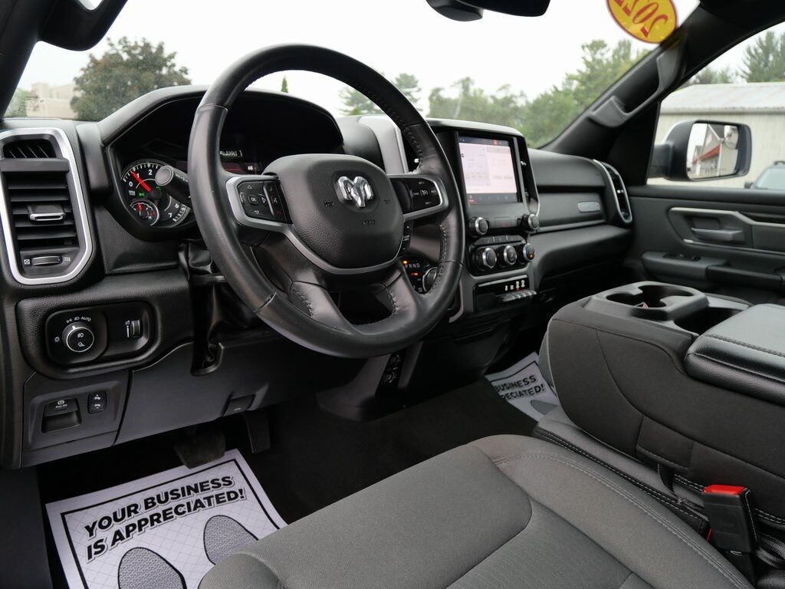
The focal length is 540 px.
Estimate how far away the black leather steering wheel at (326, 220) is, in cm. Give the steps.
Edges: (326, 48), (326, 354)
Physical size: about 38.3 cm
Size in the image = 354 - 48 = 306 px
Depth = focal length * physical size / size in the image = 540 * 38.3 / 306 = 67.6 cm
